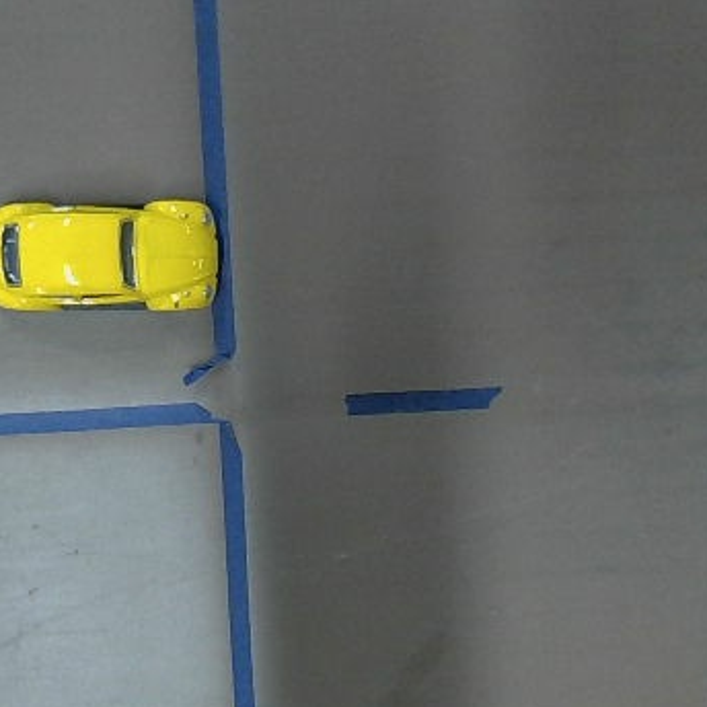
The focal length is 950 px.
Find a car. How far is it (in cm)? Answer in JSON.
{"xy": [46, 257], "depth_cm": 40.8}
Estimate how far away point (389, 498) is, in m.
0.47
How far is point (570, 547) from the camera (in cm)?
47.6
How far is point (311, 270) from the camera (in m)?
0.45
